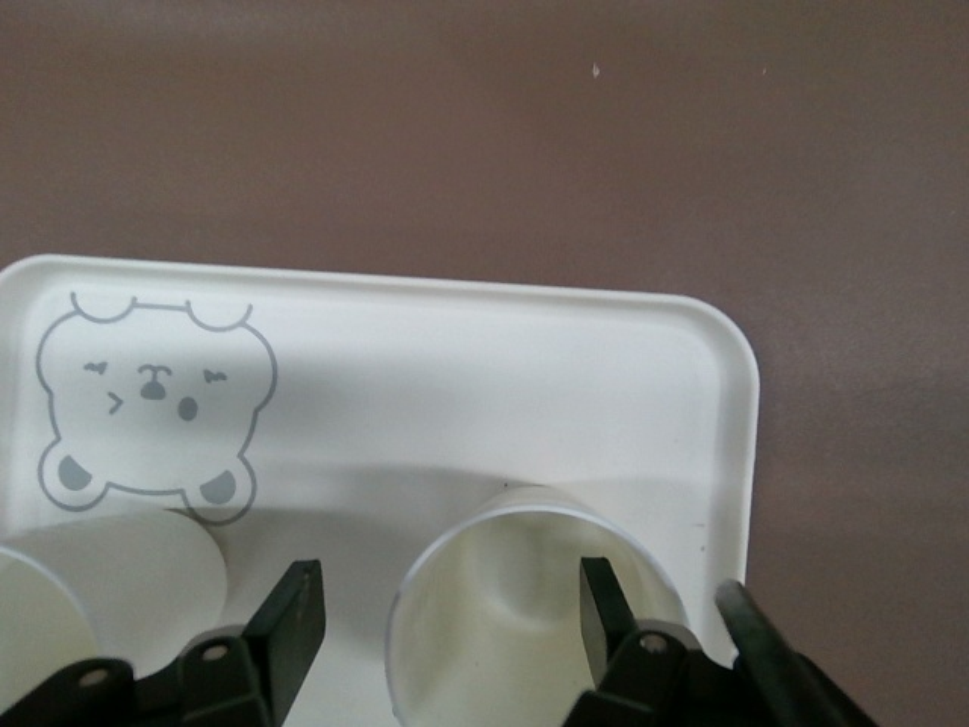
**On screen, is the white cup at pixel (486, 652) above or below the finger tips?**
Below.

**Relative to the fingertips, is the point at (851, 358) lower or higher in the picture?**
Higher.

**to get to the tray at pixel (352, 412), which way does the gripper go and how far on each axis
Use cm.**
Left by 4.3 centimetres / up by 3.3 centimetres / forward by 7.5 centimetres.

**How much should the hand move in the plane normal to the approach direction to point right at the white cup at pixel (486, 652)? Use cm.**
Right by 1.1 centimetres / down by 4.0 centimetres.

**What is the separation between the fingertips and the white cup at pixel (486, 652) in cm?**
5.0 centimetres.

